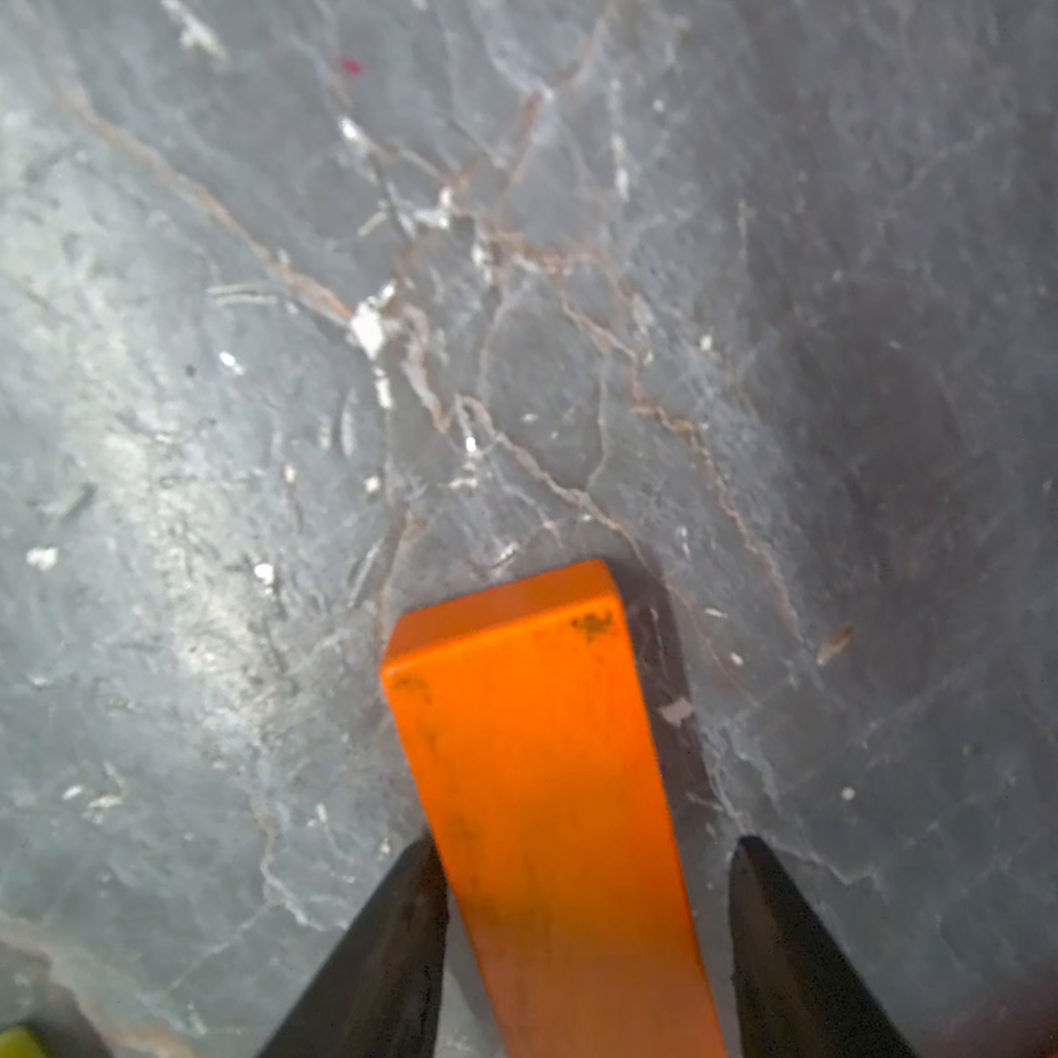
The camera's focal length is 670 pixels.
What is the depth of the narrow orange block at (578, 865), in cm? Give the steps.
Physical span ≈ 2.8 cm
Edges: (455, 895), (675, 843)
Span in pixels = sqrt((675 - 455)^2 + (895 - 843)^2) = 226 px
Depth = focal length * physical span / span in pixels = 670 * 2.8 / 226 = 8.3 cm
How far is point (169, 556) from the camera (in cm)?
8.5
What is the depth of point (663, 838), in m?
0.084
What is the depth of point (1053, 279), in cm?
9.3
